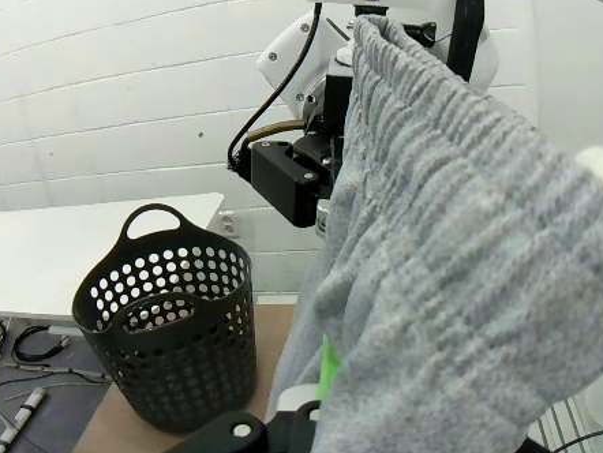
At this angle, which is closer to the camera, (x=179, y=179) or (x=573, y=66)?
(x=573, y=66)

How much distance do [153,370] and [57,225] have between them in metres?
0.96

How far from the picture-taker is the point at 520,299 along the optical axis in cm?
7.0

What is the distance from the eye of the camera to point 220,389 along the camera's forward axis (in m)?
0.61

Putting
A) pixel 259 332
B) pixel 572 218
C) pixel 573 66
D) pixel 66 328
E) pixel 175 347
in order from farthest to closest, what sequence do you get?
pixel 66 328, pixel 573 66, pixel 259 332, pixel 175 347, pixel 572 218

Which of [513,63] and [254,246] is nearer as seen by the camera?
[513,63]

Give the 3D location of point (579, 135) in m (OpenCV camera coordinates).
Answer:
(1.024, -0.317, 1.595)

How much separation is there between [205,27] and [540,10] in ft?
3.87

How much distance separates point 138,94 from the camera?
176.1cm

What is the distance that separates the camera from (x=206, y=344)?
0.56m

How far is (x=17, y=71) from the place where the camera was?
5.736 ft

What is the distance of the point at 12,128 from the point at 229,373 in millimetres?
1810

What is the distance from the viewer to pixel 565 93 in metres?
1.54

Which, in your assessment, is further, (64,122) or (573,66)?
(64,122)

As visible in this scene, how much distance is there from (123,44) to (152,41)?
0.12 meters

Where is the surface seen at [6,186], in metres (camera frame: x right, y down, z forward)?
(-1.365, -0.173, 1.996)

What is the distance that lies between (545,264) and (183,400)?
58.8 centimetres

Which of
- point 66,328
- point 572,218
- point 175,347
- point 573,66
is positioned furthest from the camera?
point 66,328

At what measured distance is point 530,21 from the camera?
145.9 cm

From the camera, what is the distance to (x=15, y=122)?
185.0cm

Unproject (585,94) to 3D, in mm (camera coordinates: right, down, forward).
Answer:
(1029, -455, 1525)

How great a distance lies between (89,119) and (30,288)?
1.01 m

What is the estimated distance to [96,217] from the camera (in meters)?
1.34
